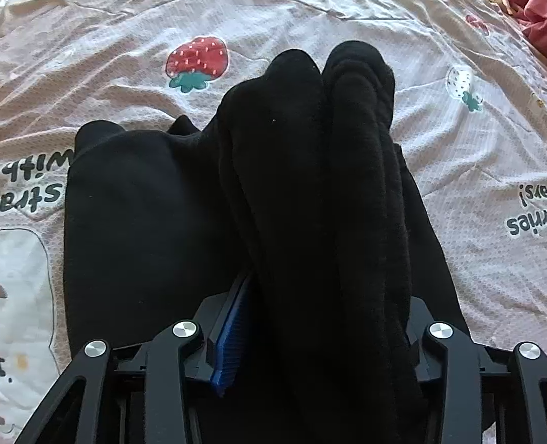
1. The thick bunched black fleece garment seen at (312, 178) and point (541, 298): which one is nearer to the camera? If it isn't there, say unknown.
The thick bunched black fleece garment seen at (312, 178)
